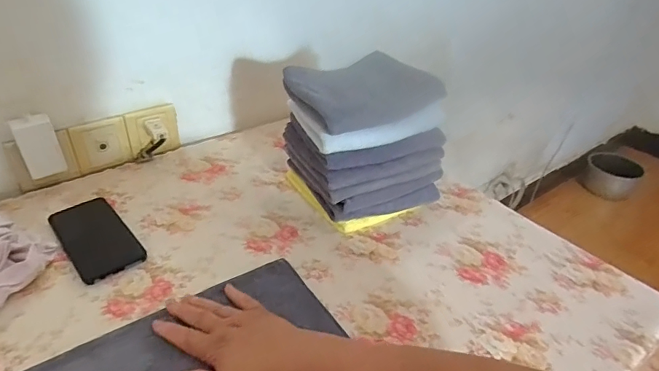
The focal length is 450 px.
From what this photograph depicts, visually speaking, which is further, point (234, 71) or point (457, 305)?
point (234, 71)

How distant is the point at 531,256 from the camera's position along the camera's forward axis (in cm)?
61.7

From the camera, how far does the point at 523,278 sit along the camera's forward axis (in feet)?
1.91

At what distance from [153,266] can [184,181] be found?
189 millimetres

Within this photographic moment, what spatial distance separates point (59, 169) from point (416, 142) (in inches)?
20.81

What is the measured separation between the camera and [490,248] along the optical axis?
62.3cm

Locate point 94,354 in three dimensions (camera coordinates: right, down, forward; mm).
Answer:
(-230, 165, 428)

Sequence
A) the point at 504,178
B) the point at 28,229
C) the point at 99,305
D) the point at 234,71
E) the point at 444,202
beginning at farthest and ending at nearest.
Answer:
the point at 504,178
the point at 234,71
the point at 444,202
the point at 28,229
the point at 99,305

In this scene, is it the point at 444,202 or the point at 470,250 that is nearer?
the point at 470,250

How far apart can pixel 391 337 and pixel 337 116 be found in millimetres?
265

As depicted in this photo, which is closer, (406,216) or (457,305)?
(457,305)

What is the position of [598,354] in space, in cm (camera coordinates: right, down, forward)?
(28.8, 18.1, 48.8)

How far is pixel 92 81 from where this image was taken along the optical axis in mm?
687

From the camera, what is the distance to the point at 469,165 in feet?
5.45

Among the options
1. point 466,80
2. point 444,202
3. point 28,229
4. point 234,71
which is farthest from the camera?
point 466,80

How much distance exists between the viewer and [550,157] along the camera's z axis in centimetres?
178.6

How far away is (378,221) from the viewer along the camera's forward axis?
0.66m

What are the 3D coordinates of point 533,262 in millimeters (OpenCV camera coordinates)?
(272, 103, 606)

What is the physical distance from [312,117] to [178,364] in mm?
328

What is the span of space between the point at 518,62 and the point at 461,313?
1135 millimetres

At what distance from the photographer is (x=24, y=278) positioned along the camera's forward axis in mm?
504

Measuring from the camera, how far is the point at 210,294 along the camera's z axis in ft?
1.69

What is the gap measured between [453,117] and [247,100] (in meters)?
0.93
